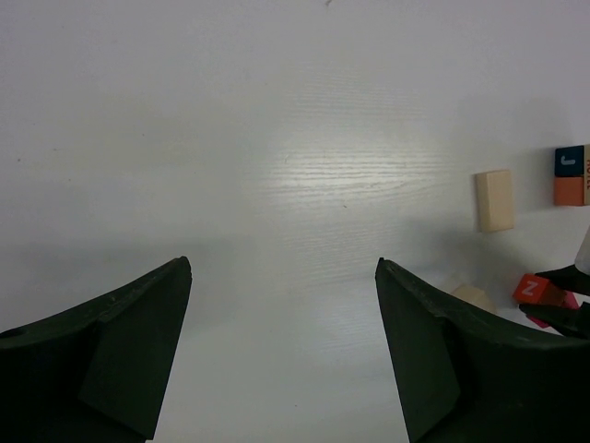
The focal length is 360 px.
A card covers exactly one half of the image, left or right. Which half must it be if the red-orange cube at <536, 290> is showing?
Answer:
left
Suppose a haze effect is added that grows stronger toward the bottom of the picture; which of the red-orange cube at <536, 290> or the pale wood block at <494, 184> looks hazier?
Answer:
the red-orange cube
If the camera image were mistakenly flipped horizontally, would the pale wood block at <494, 184> appear to the right or left of the gripper?
Answer:
left
Should a stitched panorama frame go on the right or left edge to reveal more space on the red-orange cube at <536, 290>'s side of the gripper?
Answer:
right
Which side of the frame should the arm head for if it wants to avoid the pale wood block at <494, 184>: left or right?
Answer:
left
